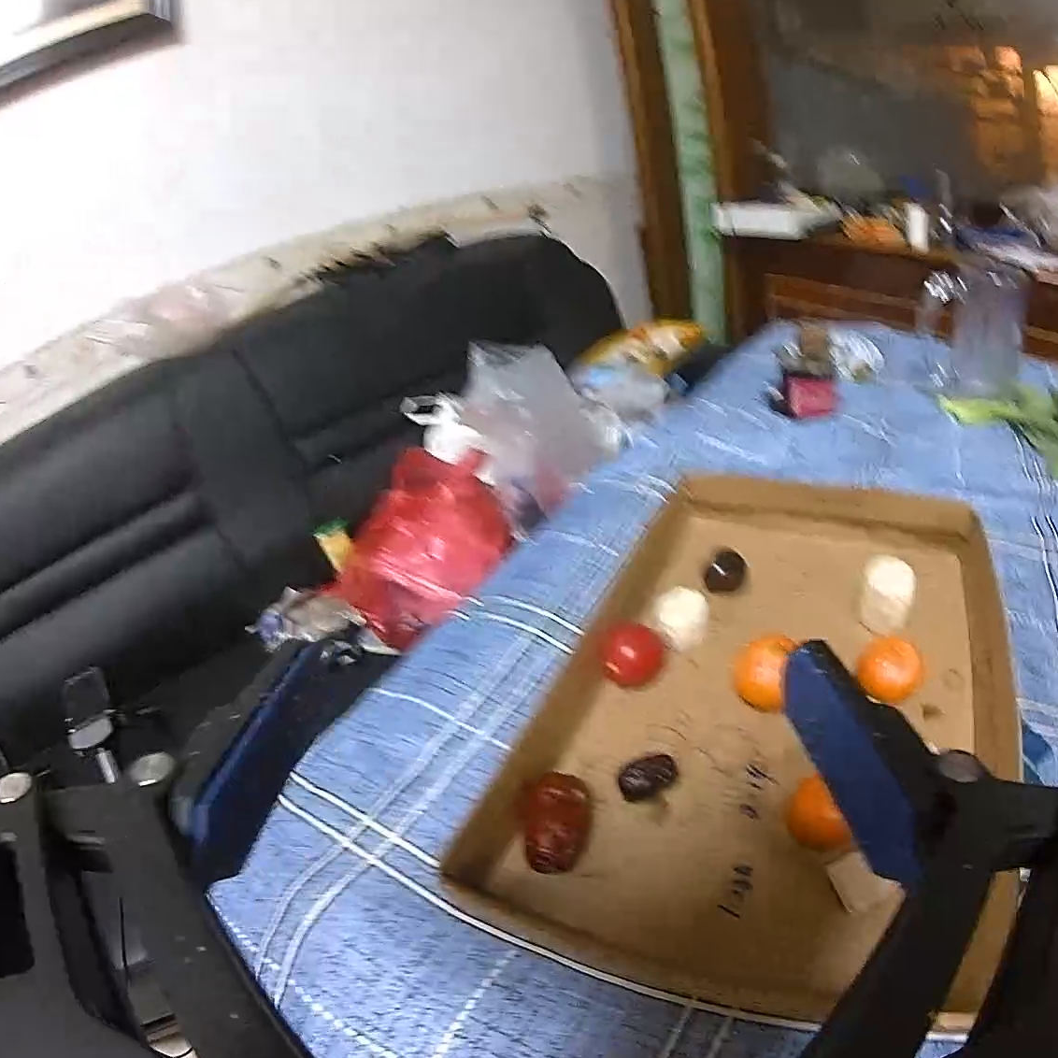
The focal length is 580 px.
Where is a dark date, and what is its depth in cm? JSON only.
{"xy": [644, 776], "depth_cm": 21.4}
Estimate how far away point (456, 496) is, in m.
0.77
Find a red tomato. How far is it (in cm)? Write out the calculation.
Pixel: (629, 650)
Edges: (632, 622), (632, 686)
Span in pixels = 686 - 622 = 64 px
True span ≈ 3.2 cm
Distance from the camera = focal length · true span / span in pixels = 580 · 3.2 / 64 = 29.0 cm
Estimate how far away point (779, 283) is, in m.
1.20
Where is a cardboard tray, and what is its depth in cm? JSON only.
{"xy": [691, 894], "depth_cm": 17.5}
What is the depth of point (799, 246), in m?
1.11
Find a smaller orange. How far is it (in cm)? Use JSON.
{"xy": [758, 666], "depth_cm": 24.3}
